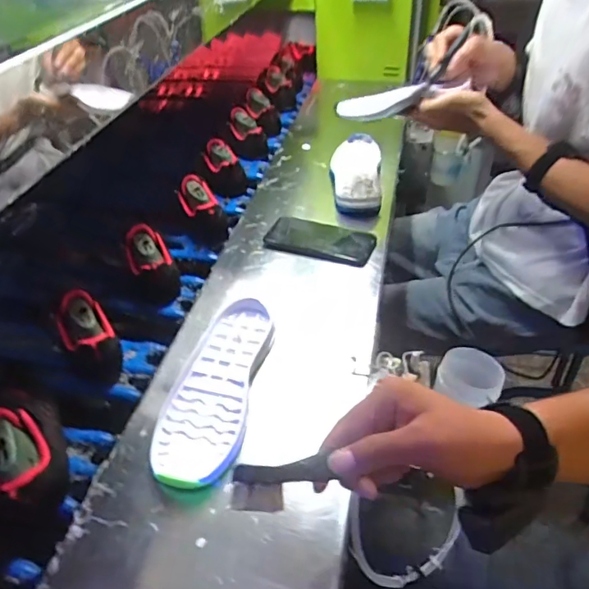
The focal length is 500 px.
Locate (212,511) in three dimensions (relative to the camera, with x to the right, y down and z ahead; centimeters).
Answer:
(-7.3, 19.4, 44.8)

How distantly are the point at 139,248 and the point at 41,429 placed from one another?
27.4 cm

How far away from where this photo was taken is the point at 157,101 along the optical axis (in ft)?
4.362

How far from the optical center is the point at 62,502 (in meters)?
0.501

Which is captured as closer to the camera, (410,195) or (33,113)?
(33,113)

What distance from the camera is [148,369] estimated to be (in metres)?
0.633

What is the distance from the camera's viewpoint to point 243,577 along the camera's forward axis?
410mm

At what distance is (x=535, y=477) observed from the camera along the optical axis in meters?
0.347

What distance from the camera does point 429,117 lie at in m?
0.720

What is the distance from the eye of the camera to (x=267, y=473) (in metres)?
0.304

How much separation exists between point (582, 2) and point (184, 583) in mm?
729

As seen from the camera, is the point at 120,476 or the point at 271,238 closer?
the point at 120,476

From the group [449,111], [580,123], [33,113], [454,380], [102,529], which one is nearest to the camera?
[102,529]

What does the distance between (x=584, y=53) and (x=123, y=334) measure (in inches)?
25.84

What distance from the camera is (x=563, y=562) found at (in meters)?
0.491

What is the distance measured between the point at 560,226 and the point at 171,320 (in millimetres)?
598

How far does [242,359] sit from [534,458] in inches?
12.55

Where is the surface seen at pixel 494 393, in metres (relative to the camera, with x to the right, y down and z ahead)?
(0.220, 0.109, 0.552)

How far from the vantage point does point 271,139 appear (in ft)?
3.647

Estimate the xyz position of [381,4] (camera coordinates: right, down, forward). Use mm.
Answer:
(184, -610, 1056)

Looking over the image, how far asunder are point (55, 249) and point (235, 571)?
0.707 meters

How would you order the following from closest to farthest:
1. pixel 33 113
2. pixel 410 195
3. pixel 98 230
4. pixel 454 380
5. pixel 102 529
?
pixel 102 529 → pixel 454 380 → pixel 33 113 → pixel 98 230 → pixel 410 195

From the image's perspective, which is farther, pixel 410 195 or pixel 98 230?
pixel 410 195
